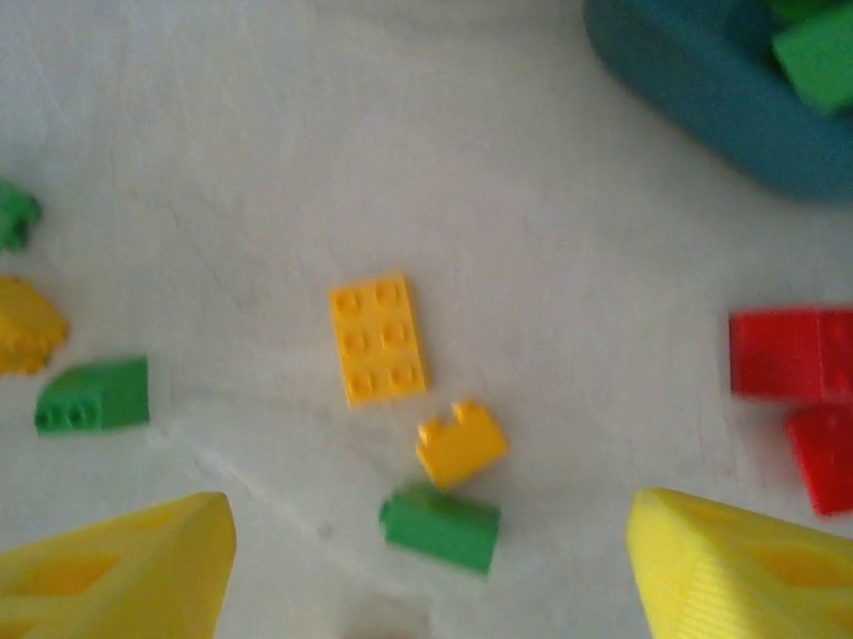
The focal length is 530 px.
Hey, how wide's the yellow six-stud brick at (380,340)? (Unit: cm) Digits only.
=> 3
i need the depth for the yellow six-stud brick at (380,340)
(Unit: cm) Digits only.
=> 20
